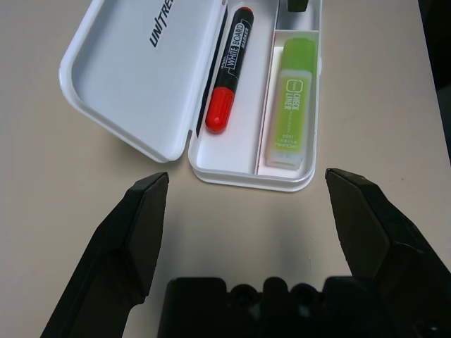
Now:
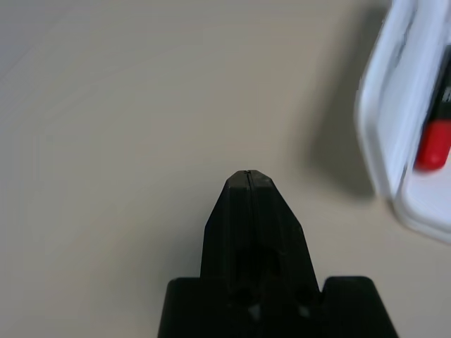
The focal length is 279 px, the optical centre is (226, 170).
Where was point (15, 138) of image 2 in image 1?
out of view
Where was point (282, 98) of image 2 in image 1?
hidden
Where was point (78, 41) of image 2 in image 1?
out of view
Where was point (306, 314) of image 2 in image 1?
on the gripper
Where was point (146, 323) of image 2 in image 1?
out of view
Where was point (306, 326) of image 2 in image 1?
on the gripper
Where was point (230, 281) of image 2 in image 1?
on the gripper
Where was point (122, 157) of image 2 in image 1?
out of view
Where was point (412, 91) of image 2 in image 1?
[199, 66]
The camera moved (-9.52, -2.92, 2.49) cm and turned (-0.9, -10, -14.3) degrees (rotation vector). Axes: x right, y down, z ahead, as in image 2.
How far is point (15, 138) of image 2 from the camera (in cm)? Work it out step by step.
Same point in image 1: out of view, so can't triangulate
Depth ≈ 25.1 cm
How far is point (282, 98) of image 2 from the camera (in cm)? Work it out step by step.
Same point in image 1: hidden, so can't triangulate
Depth ≈ 22.8 cm
